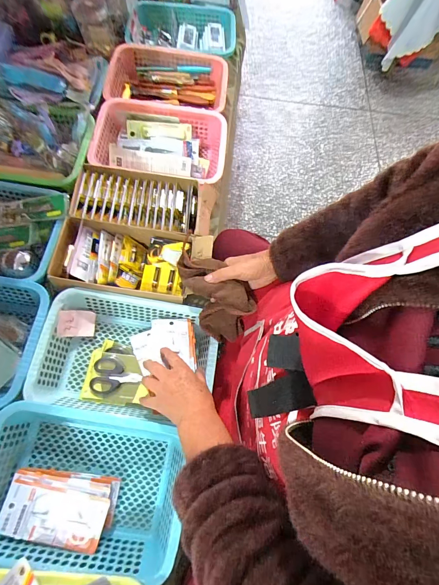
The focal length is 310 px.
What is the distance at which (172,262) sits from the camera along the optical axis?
0.63m

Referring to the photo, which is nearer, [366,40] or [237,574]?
[237,574]

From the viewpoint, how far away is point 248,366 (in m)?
0.44

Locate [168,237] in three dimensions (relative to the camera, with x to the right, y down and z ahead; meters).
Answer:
(-0.107, -0.115, 0.640)

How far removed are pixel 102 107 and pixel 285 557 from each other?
0.89m

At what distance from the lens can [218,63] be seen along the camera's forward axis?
838 millimetres

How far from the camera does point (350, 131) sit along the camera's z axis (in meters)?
1.49

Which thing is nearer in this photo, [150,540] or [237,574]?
[237,574]

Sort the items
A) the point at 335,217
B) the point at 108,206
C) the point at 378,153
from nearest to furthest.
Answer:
the point at 335,217 → the point at 108,206 → the point at 378,153

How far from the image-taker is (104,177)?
66.8 centimetres

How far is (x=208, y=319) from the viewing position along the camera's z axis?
1.837 ft

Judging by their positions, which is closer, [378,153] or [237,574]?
[237,574]

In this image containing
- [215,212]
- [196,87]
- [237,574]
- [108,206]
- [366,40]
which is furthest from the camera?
[366,40]

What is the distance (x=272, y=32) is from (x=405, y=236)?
82.18 inches

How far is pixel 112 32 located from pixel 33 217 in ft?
1.96

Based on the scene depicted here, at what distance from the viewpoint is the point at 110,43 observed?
2.617 feet

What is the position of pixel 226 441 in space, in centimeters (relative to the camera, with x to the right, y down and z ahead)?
(0.9, 18.5, 38.1)

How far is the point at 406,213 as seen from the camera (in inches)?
8.12

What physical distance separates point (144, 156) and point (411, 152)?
4.535 ft

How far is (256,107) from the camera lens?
147.5 cm

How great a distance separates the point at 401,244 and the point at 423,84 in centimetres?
213.2

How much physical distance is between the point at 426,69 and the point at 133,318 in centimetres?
223.9

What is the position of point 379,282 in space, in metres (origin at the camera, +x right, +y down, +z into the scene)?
(0.103, -0.006, 0.197)
